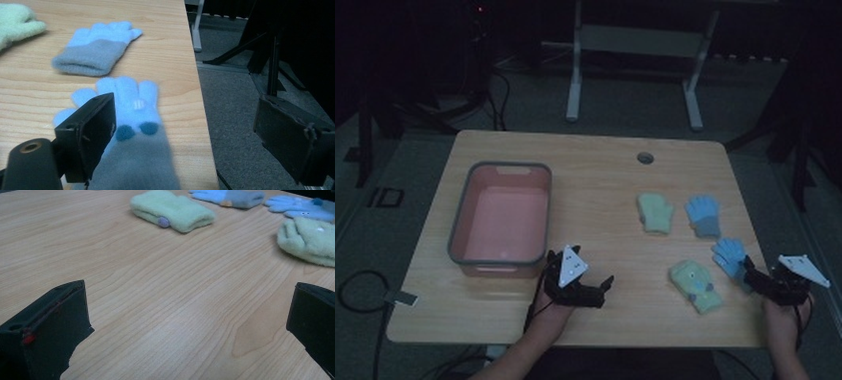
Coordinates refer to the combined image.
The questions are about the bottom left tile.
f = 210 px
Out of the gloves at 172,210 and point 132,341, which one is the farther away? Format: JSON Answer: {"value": "gloves at 172,210"}
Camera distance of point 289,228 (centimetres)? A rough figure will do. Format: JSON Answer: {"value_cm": 23}
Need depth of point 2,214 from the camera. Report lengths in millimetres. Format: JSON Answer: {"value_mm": 308}
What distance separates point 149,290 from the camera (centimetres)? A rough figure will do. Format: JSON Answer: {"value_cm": 19}
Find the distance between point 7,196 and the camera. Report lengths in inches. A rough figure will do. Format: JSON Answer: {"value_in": 15}
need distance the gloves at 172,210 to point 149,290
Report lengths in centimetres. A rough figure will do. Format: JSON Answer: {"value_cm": 14}
